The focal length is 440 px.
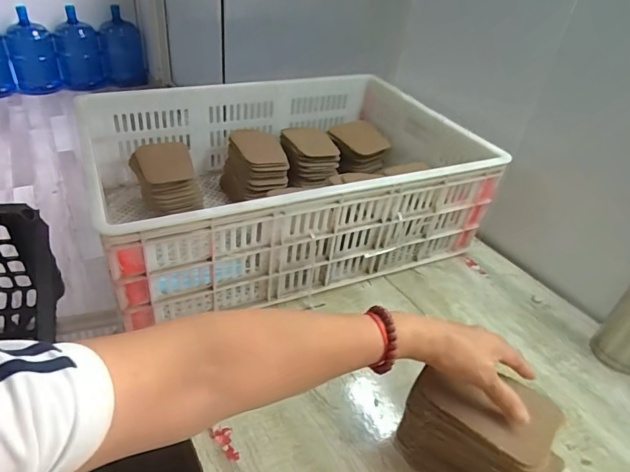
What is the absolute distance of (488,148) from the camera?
753 mm

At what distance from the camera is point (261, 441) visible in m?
0.48

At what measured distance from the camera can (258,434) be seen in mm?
484

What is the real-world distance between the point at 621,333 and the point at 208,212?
1.864 ft

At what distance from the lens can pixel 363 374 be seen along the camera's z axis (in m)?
0.56

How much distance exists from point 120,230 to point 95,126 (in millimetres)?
418

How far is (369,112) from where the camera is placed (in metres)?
1.00

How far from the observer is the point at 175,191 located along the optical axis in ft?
2.44

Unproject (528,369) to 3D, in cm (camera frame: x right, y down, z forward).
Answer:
(21.6, 13.6, 46.2)

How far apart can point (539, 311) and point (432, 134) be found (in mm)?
363

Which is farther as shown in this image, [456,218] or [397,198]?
[456,218]

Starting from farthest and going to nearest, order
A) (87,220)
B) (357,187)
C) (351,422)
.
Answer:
(87,220) > (357,187) > (351,422)

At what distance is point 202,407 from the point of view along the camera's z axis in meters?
0.29

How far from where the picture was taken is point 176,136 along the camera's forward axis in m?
0.86

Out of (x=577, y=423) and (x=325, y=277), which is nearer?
(x=577, y=423)

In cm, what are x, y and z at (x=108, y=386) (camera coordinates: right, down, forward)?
(-10.9, 8.0, 22.3)

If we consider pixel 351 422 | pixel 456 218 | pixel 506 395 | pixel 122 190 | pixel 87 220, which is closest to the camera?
pixel 506 395

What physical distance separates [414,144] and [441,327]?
22.37 inches

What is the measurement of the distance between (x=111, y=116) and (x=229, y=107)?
8.97 inches

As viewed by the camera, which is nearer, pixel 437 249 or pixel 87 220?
pixel 437 249

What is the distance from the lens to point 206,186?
908mm

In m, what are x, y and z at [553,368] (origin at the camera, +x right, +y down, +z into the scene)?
(0.319, 0.178, 0.615)

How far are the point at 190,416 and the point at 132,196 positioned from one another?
0.66 metres
